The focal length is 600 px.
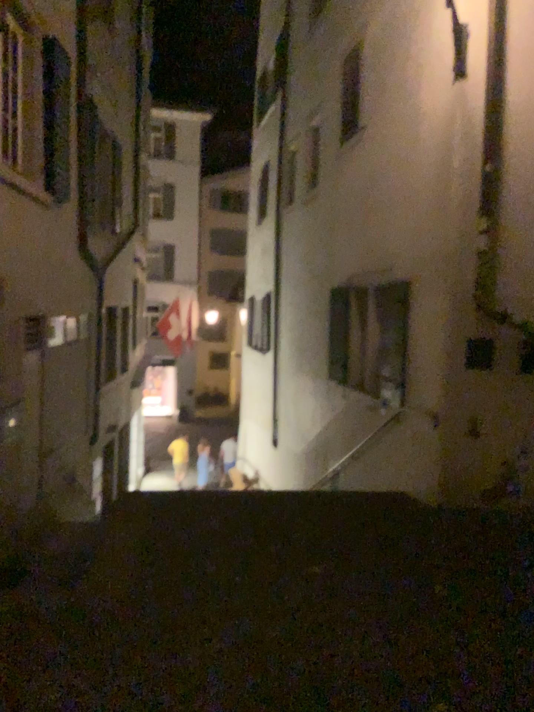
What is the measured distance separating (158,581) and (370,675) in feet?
4.85

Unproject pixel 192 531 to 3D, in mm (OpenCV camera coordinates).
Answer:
(-582, 1439, 4691)

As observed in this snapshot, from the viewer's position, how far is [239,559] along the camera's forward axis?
4.13 metres

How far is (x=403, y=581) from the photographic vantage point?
3.86 meters

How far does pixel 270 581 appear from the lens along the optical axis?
3.79 meters

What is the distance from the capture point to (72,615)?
3293 millimetres

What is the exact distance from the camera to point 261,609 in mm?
3432

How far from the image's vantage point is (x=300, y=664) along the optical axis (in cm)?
291

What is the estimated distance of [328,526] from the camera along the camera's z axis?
487 cm

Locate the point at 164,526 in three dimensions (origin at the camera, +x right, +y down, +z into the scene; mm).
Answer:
(-825, 1439, 4836)

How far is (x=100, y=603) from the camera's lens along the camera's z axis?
11.3 feet

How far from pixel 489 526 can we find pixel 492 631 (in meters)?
1.69

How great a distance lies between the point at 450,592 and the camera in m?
3.73

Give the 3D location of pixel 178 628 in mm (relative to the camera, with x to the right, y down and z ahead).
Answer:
(-470, 1499, 3189)
